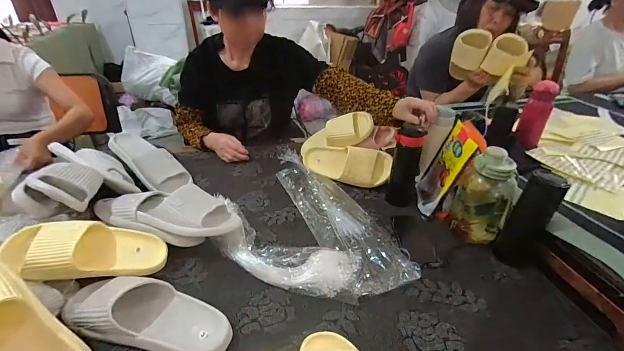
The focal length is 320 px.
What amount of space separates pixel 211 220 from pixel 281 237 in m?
0.17

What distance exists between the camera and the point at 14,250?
1.737 feet

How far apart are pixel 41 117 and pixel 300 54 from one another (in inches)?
40.77

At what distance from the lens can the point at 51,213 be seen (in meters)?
0.64

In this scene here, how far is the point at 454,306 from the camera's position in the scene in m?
0.59

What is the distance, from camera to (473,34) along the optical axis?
1078mm

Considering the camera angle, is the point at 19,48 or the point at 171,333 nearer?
the point at 171,333

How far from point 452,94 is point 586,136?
1.629 feet

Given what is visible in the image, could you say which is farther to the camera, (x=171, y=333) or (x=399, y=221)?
(x=399, y=221)

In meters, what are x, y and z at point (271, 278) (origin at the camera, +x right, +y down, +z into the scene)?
(-0.080, 0.201, 0.622)

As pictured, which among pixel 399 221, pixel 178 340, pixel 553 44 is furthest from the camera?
pixel 553 44

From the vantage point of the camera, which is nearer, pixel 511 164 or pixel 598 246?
pixel 598 246

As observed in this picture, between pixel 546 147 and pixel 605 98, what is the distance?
81.9 centimetres

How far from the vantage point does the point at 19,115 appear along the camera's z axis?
1.17 m

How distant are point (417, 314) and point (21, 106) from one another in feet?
4.79

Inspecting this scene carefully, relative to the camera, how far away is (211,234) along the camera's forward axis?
63.4 cm

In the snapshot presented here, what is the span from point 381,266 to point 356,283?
8.1 centimetres

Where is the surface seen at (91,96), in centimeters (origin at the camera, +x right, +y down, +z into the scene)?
(-101.8, -36.4, 147.8)

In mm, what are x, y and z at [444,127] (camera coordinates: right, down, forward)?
(360, -131, 871)

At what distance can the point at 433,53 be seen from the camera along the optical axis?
1.32 metres

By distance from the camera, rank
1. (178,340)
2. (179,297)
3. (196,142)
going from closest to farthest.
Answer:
(178,340) < (179,297) < (196,142)

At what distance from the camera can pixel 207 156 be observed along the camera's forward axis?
102.3 cm

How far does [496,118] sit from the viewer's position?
89.9 cm
